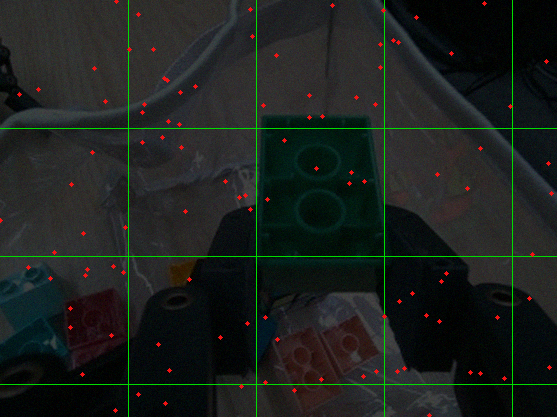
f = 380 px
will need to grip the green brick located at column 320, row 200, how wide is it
3.0cm
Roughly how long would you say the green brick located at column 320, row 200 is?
4.8cm
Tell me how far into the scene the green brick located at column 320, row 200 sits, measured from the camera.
9.1cm
